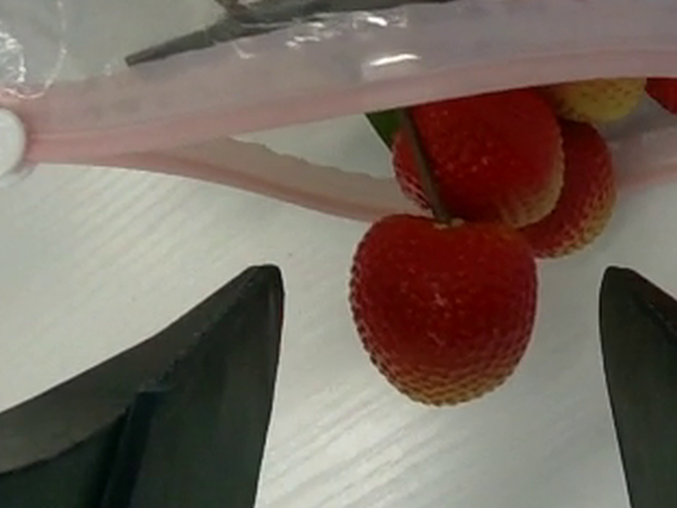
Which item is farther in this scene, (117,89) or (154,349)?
(117,89)

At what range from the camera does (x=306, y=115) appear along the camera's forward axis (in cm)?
15.7

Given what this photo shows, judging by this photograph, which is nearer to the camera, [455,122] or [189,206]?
[455,122]

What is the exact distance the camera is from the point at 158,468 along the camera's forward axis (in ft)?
0.299

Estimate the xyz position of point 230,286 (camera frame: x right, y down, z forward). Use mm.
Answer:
(-16, 5, 134)

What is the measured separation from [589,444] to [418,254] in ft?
0.292

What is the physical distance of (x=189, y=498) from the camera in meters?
0.102

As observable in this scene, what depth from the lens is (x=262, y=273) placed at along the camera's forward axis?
14.4 cm

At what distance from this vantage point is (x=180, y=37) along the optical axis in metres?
0.166

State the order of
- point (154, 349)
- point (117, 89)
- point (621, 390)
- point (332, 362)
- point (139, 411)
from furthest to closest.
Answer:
1. point (332, 362)
2. point (117, 89)
3. point (621, 390)
4. point (154, 349)
5. point (139, 411)

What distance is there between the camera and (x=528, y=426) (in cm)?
23.6

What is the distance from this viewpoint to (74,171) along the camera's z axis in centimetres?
25.6

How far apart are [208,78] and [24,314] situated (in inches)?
5.13

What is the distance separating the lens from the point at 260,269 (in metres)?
0.150

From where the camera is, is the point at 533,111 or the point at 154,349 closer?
the point at 154,349

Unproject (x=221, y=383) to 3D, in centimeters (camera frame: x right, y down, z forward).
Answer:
(-1.5, 1.6, 11.3)

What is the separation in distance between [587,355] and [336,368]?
0.070 m

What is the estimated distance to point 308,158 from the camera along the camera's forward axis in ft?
0.797

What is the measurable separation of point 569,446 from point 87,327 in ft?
0.464

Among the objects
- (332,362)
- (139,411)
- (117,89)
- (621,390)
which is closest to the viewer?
(139,411)

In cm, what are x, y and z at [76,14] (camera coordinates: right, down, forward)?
(-5.2, -4.8, 17.3)

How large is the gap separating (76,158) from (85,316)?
9.7cm

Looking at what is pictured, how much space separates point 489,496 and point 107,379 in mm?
163
